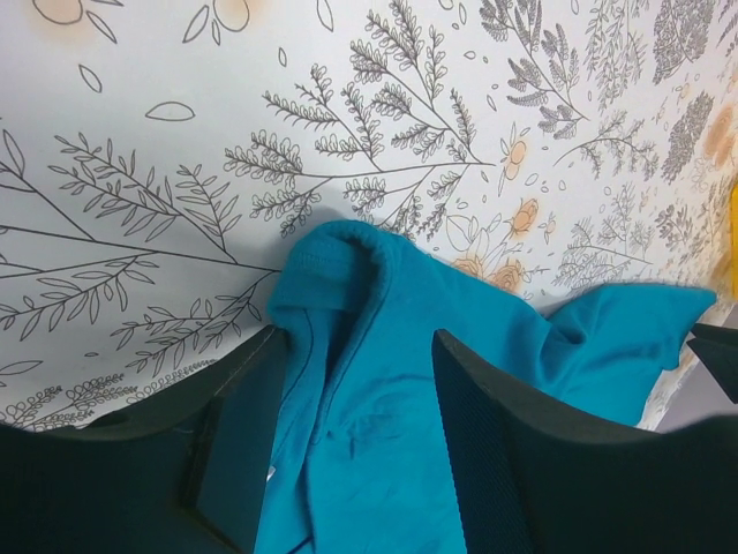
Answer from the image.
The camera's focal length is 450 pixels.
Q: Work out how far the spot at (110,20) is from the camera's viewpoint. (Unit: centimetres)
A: 9.7 cm.
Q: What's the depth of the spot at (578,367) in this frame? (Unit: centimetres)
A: 35.1 cm.
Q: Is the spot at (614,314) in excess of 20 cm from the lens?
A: Yep.
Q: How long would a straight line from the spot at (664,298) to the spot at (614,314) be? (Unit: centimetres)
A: 10.9 cm.
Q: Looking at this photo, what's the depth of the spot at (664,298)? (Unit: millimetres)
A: 422 mm.
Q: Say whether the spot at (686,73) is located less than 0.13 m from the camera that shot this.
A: Nope.
